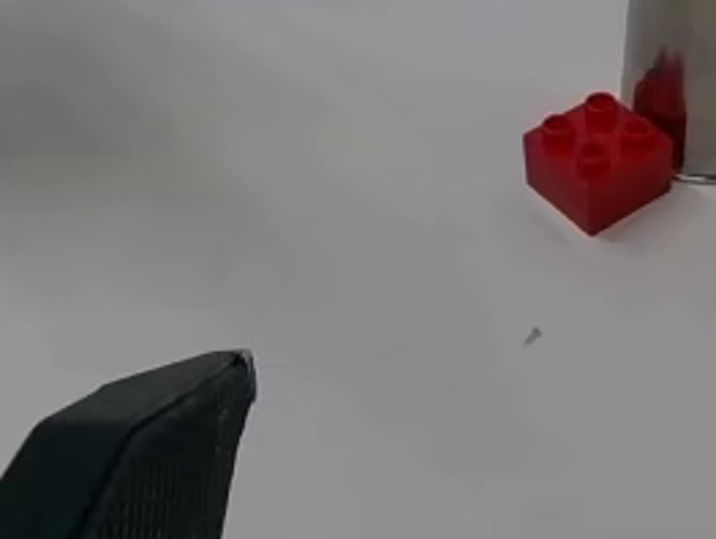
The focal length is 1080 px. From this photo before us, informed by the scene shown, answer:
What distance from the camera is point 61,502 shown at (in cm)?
7.1

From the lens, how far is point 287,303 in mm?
289

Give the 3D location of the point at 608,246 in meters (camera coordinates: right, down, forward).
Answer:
(0.068, -0.006, 0.286)

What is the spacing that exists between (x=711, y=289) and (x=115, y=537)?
0.225 metres

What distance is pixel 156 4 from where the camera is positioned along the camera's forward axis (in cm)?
40.8

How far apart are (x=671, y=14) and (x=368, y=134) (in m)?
0.101

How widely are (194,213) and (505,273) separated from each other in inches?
3.71

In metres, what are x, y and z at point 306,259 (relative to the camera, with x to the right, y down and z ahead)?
(-0.013, -0.003, 0.299)

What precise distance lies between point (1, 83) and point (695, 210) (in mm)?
237

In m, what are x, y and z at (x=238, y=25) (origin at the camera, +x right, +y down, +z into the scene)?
(-0.041, -0.086, 0.390)

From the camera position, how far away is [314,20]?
0.386 m

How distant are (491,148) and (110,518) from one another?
261 mm

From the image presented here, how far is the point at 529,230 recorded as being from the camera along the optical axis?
0.295 m

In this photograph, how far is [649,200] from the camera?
0.961 ft

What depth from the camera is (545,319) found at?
0.890ft

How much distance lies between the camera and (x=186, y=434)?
0.281ft

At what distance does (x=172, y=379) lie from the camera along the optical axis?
9.3 cm
